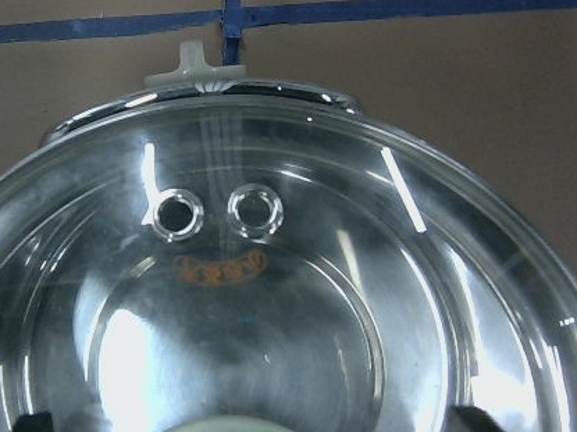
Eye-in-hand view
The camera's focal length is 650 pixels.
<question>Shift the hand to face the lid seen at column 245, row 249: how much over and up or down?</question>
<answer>0.9 cm right, 1.8 cm up.</answer>
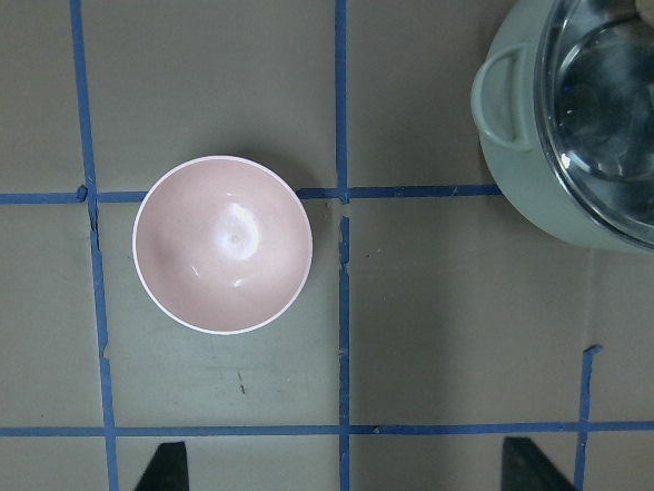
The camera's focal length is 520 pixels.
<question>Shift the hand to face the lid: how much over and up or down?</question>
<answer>22.6 cm right, 20.2 cm up.</answer>
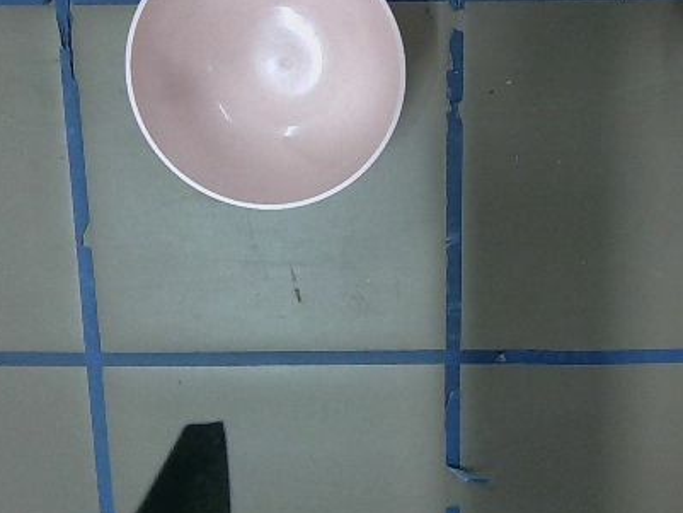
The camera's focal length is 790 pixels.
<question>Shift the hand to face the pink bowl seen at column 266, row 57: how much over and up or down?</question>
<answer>9.7 cm left, 8.2 cm up.</answer>
